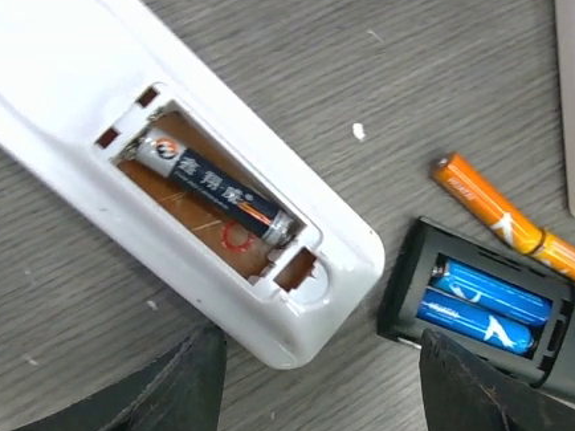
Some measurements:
Measured from the fingertips, the orange battery seen at (x=455, y=174) is 66 millimeters away.
The blue battery seen at (x=455, y=277) lies ahead of the gripper tips, along the gripper axis, by 23 millimeters.
The left/right gap between the gripper fingers and the blue battery seen at (x=455, y=277) measures 41 millimeters to the right.
